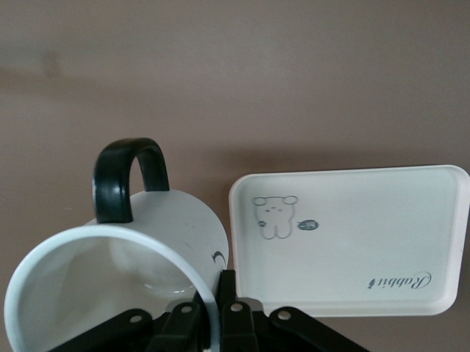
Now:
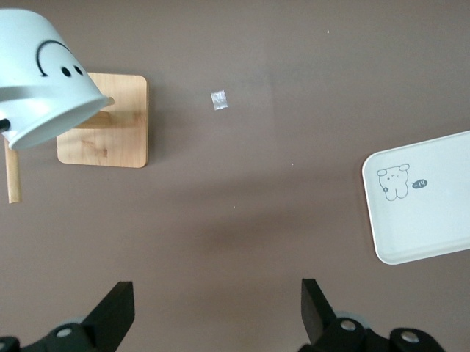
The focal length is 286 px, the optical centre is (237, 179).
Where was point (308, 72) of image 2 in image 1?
[174, 47]
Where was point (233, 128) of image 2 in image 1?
[69, 107]
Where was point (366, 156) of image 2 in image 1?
[239, 176]
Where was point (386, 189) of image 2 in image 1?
[263, 224]
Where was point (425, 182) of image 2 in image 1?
[316, 224]
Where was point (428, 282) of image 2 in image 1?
hidden
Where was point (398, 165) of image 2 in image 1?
[283, 196]
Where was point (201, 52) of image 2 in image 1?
out of view
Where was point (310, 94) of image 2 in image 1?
[173, 77]
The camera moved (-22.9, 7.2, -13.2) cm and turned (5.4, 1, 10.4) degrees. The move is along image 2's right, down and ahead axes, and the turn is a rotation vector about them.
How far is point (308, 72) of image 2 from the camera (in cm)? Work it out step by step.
In image 1: (174, 47)
Lens distortion: small
With the camera's turn undone = (174, 47) rotated by (-5.4, -1, -10.4) degrees = (151, 91)
Shift in x = 151 - 308 = -157 px
Pixels from centre = 151 - 237 = -86 px
Depth = (focal length · move right - pixels from centre · move ahead) / shift = (286 · (-22.9) - (-86) · (-13.2)) / (-157) = (-6549.4 - 1135.2) / (-157) = -7684.6 / (-157) = 48.9 cm
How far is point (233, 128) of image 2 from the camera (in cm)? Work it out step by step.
In image 1: (69, 107)
Lens distortion: small
With the camera's turn undone = (69, 107) rotated by (-5.4, -1, -10.4) degrees = (57, 166)
Shift in x = 57 - 233 = -176 px
Pixels from centre = 57 - 237 = -180 px
Depth = (focal length · move right - pixels from centre · move ahead) / shift = (286 · (-22.9) - (-180) · (-13.2)) / (-176) = (-6549.4 - 2376) / (-176) = -8925.4 / (-176) = 50.7 cm
